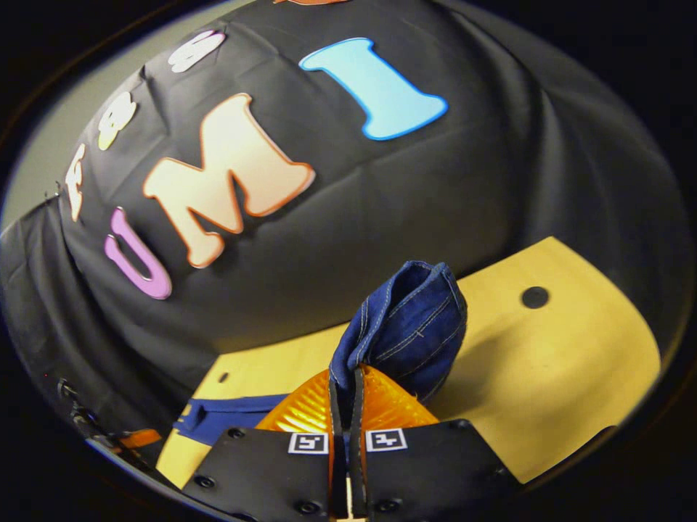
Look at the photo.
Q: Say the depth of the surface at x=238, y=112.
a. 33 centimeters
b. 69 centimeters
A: a.
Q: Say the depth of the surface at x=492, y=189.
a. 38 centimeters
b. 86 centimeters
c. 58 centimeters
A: a.
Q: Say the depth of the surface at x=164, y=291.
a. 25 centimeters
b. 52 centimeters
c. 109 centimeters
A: b.
